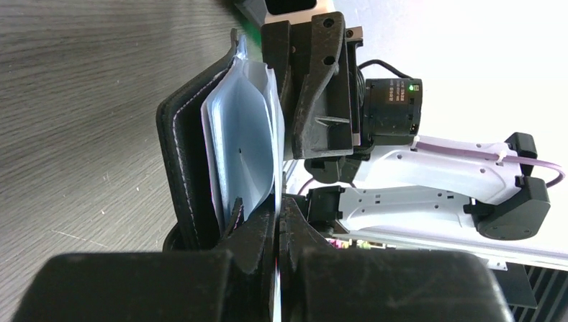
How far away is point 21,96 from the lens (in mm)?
143

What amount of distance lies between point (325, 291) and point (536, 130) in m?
0.877

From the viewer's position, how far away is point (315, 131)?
192mm

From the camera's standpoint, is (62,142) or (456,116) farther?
(456,116)

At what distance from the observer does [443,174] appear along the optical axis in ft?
1.180

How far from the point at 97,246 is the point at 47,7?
0.137 m

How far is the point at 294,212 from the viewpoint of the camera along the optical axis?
0.117m

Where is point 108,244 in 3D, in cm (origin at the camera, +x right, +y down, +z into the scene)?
(-11.7, 5.6, 20.5)

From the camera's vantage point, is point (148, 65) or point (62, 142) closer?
point (62, 142)

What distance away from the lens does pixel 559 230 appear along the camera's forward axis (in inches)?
30.92

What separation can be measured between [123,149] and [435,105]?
70.5cm

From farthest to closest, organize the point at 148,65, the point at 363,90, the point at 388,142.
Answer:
the point at 388,142 → the point at 363,90 → the point at 148,65

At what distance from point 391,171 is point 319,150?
199 mm

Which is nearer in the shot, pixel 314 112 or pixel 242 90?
pixel 242 90

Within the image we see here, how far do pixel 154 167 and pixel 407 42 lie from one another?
64.1 centimetres

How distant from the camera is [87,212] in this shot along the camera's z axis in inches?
7.32

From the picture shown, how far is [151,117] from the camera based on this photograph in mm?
236

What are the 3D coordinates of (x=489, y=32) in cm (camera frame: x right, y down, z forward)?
(42.8, -26.7, 64.5)

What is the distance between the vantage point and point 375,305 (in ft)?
0.101

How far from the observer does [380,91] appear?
29.0cm

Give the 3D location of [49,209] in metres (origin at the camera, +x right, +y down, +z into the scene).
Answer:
(-0.124, 0.026, 0.161)

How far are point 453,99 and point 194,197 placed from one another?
2.480 feet

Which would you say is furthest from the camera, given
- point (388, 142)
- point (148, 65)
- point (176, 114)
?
point (388, 142)
